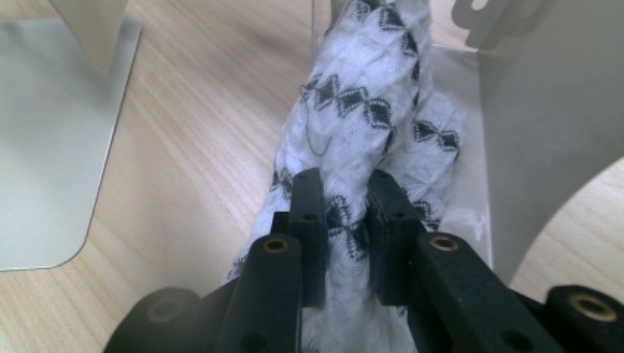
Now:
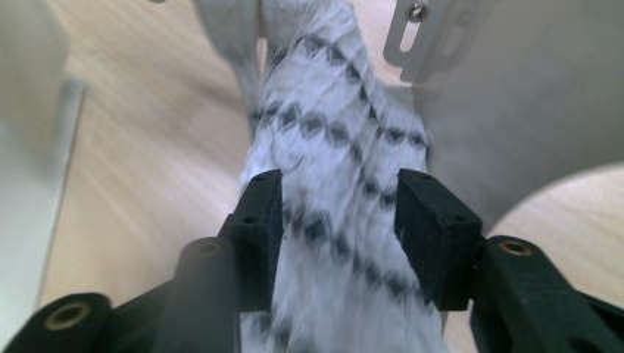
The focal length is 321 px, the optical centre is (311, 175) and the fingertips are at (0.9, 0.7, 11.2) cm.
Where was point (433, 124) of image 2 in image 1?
[493, 96]
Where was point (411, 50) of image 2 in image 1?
[484, 9]
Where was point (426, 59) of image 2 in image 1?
[498, 21]
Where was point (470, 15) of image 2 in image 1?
out of view
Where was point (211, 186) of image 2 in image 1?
[260, 130]
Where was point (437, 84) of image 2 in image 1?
[506, 52]
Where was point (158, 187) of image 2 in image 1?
[208, 127]
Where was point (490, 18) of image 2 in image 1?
out of view
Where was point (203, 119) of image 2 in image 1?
[257, 67]
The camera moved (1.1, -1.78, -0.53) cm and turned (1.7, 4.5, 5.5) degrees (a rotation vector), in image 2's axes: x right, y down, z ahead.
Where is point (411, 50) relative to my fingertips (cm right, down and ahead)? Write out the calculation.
Match in image 1: (484, 9)
Lens distortion: small
Corrected for the turn = (484, 9) rotated by (-1.7, -4.5, -5.5) degrees = (435, 13)
Shift in y = 13 - 50 = -37 px
Pixels from centre = 13 - 175 = -162 px
Depth = (focal length * move down - pixels from centre * move ahead) / shift = (321 * (-1.78) - (-162) * (-0.53)) / (-37) = (-571.38 - 85.86) / (-37) = -657.24 / (-37) = 17.8 cm
Right of the camera = (x - centre x) * depth / focal length = (411 - 311) * 17.8 / 321 = 5.5 cm
Down from the camera = (y - centre y) * depth / focal length = (50 - 175) * 17.8 / 321 = -6.9 cm
Offset = (right, down, depth) - fingertips = (5.5, -6.9, 17.8) - (0.9, 0.7, 11.2) = (4.6, -7.6, 6.6) cm
Between the fingers? no
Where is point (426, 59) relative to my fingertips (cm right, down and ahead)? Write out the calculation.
Match in image 1: (498, 21)
Lens distortion: small
Corrected for the turn = (498, 21) rotated by (-1.7, -4.5, -5.5) degrees = (449, 23)
Shift in y = 23 - 59 = -36 px
Pixels from centre = 23 - 175 = -152 px
Depth = (focal length * move down - pixels from centre * move ahead) / shift = (321 * (-1.78) - (-152) * (-0.53)) / (-36) = (-571.38 - 80.56) / (-36) = -651.94 / (-36) = 18.1 cm
Right of the camera = (x - centre x) * depth / focal length = (426 - 311) * 18.1 / 321 = 6.5 cm
Down from the camera = (y - centre y) * depth / focal length = (59 - 175) * 18.1 / 321 = -6.5 cm
Offset = (right, down, depth) - fingertips = (6.5, -6.5, 18.1) - (0.9, 0.7, 11.2) = (5.6, -7.2, 6.9) cm
Between the fingers? no
